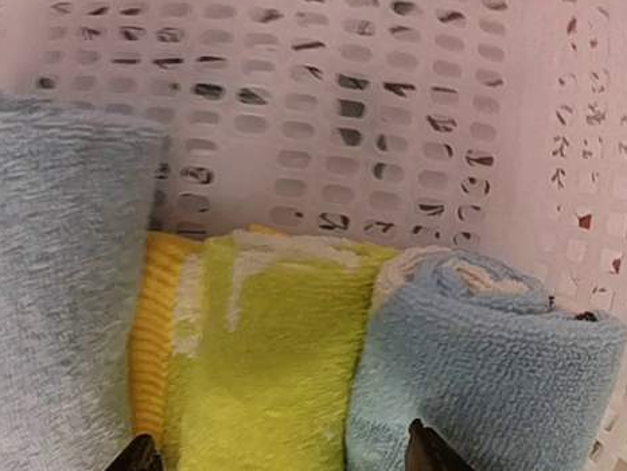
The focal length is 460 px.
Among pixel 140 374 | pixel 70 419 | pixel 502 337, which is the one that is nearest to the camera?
pixel 502 337

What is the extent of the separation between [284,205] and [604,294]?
105 mm

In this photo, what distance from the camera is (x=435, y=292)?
0.313 ft

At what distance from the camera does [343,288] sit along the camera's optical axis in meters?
0.106

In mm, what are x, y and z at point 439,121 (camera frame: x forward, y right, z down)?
(149, 43, -38)

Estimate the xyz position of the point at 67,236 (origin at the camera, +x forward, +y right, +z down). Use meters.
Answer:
(0.096, -0.057, 0.000)

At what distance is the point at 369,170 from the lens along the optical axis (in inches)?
5.92

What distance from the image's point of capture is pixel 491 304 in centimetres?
9.2

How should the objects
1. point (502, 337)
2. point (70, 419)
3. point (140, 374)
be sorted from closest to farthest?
point (502, 337) → point (70, 419) → point (140, 374)

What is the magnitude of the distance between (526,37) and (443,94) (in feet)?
0.133

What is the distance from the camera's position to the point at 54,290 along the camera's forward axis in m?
0.097

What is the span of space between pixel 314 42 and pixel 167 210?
76mm

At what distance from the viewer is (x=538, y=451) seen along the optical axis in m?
0.082

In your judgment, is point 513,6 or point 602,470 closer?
point 602,470

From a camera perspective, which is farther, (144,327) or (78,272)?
(144,327)

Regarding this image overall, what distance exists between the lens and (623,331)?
81mm

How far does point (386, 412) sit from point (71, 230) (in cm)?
8.4

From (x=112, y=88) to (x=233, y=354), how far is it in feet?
0.339

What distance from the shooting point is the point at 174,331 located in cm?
14.0

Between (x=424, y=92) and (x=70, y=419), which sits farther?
(x=424, y=92)

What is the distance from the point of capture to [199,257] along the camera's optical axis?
13.7 cm

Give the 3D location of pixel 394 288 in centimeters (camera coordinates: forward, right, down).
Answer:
(9.9, 1.8, 1.2)

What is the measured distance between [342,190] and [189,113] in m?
0.058
